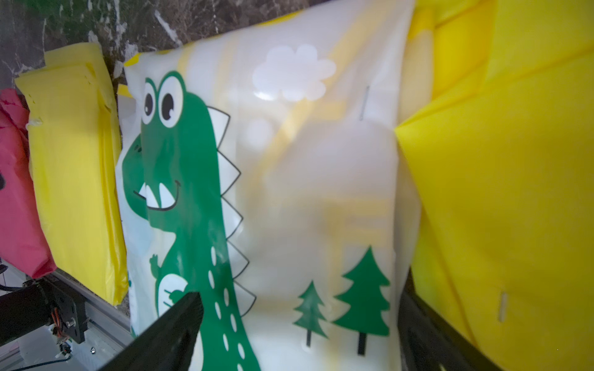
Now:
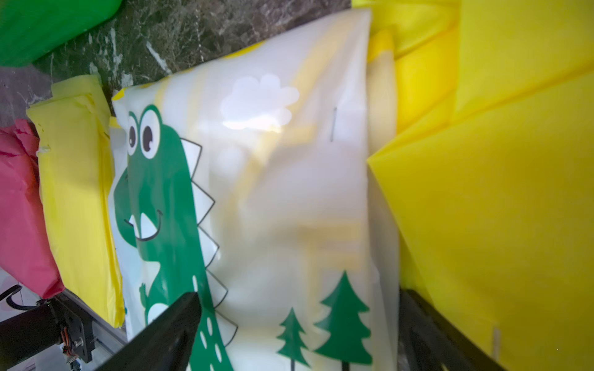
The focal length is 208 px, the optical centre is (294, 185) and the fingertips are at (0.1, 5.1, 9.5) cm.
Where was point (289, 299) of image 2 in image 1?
[310, 272]
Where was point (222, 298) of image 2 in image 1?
[243, 269]
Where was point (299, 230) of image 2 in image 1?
[325, 205]
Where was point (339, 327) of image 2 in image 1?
[359, 300]
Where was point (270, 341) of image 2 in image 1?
[287, 312]
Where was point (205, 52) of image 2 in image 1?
[220, 23]
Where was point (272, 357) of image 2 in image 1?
[288, 328]
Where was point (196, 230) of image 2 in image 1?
[219, 201]
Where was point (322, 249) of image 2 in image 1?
[348, 224]
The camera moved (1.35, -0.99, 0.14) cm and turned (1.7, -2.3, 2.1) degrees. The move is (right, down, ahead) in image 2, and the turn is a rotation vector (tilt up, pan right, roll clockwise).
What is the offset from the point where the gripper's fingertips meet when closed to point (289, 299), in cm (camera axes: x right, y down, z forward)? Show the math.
Match in image 1: (310, 272)
Lens distortion: small
With the camera's turn undone = (310, 272) rotated by (-1.7, 2.3, -2.1) degrees = (322, 279)
Shift in x = 322 - 289 = 33 px
Pixels from centre = 322 - 294 = 28 px
Depth = (focal length * move right - pixels from centre * move ahead) / shift = (208 * 1.35 - 28 * 0.14) / 33 = (280.8 - 3.92) / 33 = 276.88 / 33 = 8.4 cm
Right of the camera: about -0.2 cm
Down from the camera: about 4.3 cm
From the fingertips = (right, down, depth) - fingertips = (-0.2, 4.3, 8.4) - (0.1, 5.1, 9.5) = (-0.3, -0.8, -1.1) cm
Would the fingertips close on that exact spot? maybe
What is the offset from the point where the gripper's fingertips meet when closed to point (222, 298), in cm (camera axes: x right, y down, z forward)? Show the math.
Match in image 1: (243, 269)
Lens distortion: small
With the camera's turn undone = (243, 269) rotated by (-1.7, 2.3, -2.1) degrees = (254, 277)
Shift in x = 254 - 222 = 32 px
Pixels from centre = 254 - 294 = -40 px
Depth = (focal length * move right - pixels from centre * move ahead) / shift = (208 * 1.35 - (-40) * 0.14) / 32 = (280.8 - (-5.6)) / 32 = 286.4 / 32 = 8.9 cm
Right of the camera: about -3.1 cm
Down from the camera: about 4.5 cm
From the fingertips = (right, down, depth) - fingertips = (-3.1, 4.5, 8.9) - (0.1, 5.1, 9.5) = (-3.2, -0.6, -0.6) cm
Would the fingertips close on that exact spot? maybe
